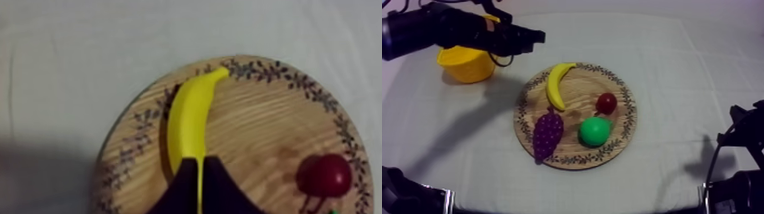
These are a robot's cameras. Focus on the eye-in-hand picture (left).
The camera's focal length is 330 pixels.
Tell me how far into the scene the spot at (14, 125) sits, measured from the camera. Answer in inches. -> 11.2
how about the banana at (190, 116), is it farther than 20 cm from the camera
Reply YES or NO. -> YES
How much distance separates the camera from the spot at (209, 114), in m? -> 0.331
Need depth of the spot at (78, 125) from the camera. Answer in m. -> 0.302
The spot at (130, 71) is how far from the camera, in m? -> 0.329
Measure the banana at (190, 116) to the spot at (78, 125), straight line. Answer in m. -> 0.109
